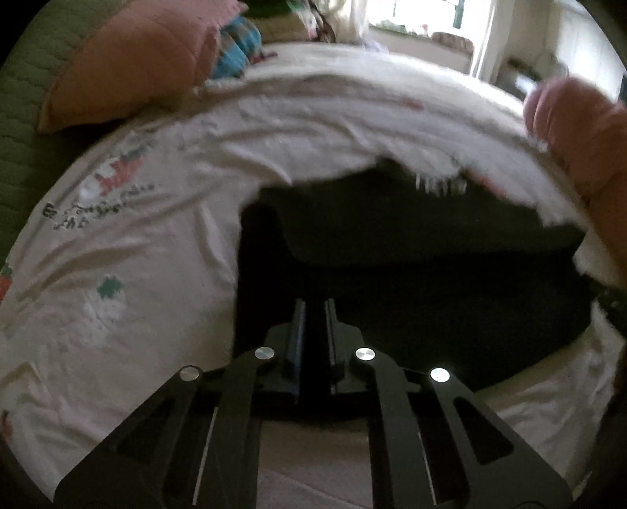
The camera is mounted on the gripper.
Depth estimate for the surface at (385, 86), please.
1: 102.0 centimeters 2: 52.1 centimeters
2
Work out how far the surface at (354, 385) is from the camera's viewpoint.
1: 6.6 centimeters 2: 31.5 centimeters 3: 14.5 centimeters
1
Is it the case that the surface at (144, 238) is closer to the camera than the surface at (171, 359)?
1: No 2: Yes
1
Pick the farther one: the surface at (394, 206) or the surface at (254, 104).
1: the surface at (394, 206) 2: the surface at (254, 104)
2
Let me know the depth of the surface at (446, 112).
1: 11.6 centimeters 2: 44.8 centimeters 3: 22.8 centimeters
2
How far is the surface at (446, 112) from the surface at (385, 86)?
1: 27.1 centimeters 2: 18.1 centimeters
2
